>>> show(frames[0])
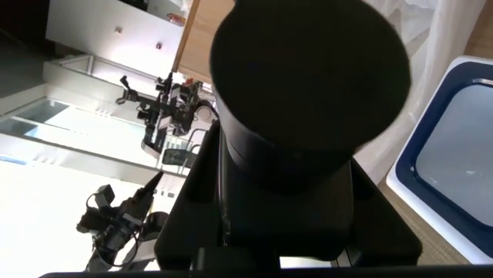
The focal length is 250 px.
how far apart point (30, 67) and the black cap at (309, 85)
460 cm

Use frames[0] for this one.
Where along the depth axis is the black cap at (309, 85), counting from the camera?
4 cm

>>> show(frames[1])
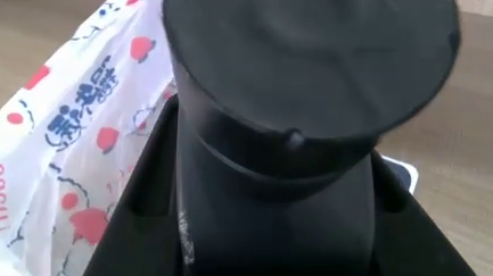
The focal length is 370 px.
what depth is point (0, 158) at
25 cm

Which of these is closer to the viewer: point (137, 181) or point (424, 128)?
Point (137, 181)

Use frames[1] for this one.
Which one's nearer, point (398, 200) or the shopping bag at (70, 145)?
Point (398, 200)

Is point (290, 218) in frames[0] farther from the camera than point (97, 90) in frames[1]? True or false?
False

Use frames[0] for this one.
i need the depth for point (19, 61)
341 cm

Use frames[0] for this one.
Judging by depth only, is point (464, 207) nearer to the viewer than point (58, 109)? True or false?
True

